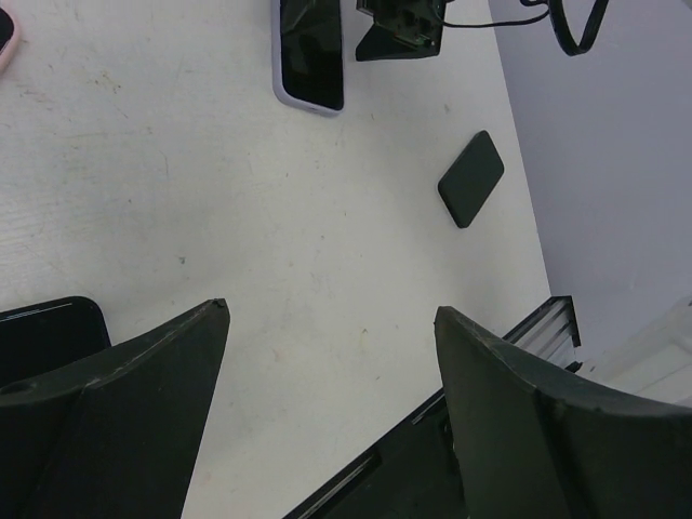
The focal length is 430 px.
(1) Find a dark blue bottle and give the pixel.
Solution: I don't see any dark blue bottle in this image.
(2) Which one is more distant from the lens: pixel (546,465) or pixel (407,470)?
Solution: pixel (407,470)
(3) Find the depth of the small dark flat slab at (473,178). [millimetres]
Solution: approx. 557 millimeters
